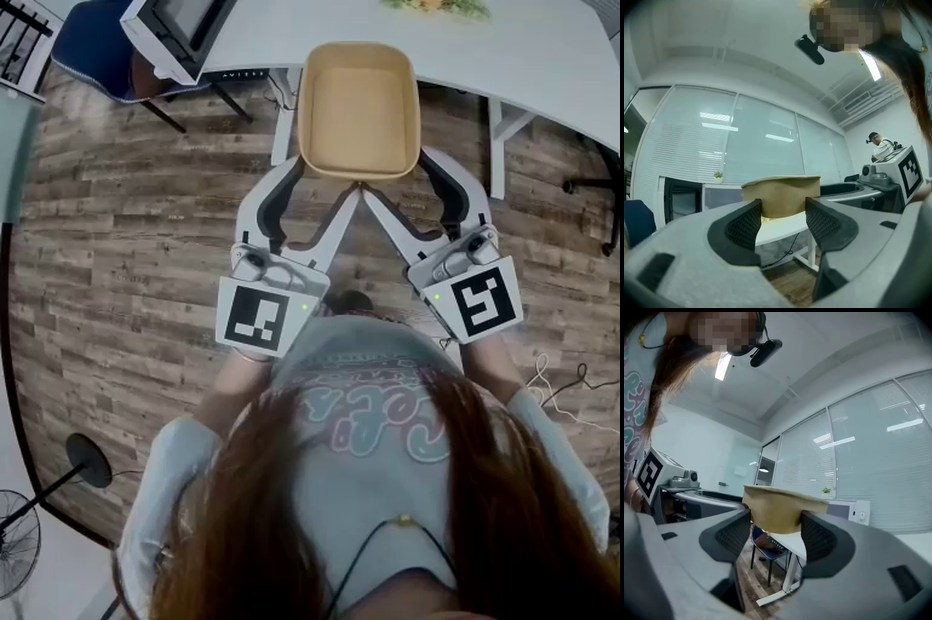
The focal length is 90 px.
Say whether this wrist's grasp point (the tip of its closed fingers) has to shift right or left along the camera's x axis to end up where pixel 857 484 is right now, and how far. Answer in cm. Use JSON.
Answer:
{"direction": "right", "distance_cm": 71.2}

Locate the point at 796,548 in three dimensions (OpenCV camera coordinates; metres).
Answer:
(0.094, 0.406, 0.349)

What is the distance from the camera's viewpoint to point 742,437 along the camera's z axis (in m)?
2.348

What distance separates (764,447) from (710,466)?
4.904 ft

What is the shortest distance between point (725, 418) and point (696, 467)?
5.042ft

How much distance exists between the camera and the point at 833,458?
0.918 meters

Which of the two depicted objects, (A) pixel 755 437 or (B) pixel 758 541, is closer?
(B) pixel 758 541

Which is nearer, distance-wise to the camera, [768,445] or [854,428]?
[854,428]

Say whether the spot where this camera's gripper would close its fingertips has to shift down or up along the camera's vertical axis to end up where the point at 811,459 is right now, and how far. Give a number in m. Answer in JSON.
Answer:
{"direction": "up", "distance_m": 0.144}

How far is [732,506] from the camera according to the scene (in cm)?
9.1

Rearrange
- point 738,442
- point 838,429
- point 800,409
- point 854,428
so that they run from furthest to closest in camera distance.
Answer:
point 738,442
point 800,409
point 838,429
point 854,428

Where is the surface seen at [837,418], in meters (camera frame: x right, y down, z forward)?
(0.768, -0.615, 0.976)

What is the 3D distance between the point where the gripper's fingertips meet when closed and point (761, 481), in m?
2.205

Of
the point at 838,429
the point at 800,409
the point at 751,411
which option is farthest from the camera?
the point at 751,411

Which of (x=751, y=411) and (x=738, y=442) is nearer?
(x=738, y=442)

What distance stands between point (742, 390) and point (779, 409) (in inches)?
46.67

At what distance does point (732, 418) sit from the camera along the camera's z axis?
2.242 metres

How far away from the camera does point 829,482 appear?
87.6 cm

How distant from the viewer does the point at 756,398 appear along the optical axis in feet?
6.914

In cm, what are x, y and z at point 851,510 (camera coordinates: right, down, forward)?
(43.9, 26.4, 42.2)

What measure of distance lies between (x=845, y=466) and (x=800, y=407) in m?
1.536

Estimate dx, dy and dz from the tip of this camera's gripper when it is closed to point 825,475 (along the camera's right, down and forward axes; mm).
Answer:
(537, 49, 825)

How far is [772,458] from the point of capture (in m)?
2.168

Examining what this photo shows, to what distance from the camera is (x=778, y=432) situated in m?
2.052

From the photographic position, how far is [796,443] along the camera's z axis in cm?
147.8

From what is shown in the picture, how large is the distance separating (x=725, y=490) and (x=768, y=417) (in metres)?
2.541

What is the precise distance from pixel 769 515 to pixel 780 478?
1.447 metres
